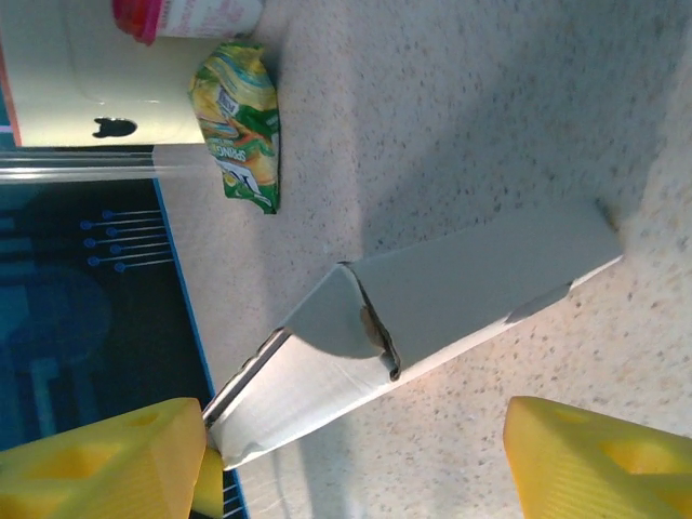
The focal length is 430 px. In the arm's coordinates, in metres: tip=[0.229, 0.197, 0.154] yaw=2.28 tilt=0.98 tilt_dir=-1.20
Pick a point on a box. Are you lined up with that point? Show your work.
Box: at (476, 281)
Spot straight below the gripper: (634, 309)
Error right in the picture ≈ -0.006 m
Error up in the picture ≈ 0.024 m
Picture right, in the arm's axes = (cos(yaw), sin(yaw)) = (cos(2.28), sin(2.28)) = (-0.651, 0.759)
Picture up, in the arm's axes = (-sin(yaw), cos(yaw)) = (-0.759, -0.651)
Move = error right × picture right + error up × picture up = -0.006 × (-0.651, 0.759) + 0.024 × (-0.759, -0.651) = (-0.014, -0.020) m
Target = tip + move = (0.229, 0.197) + (-0.014, -0.020) = (0.215, 0.177) m
Length of the move = √((-0.014)² + (-0.020)²) = 0.024 m
Lined up (within 0.02 m)? 0.024 ≥ 0.02, so no
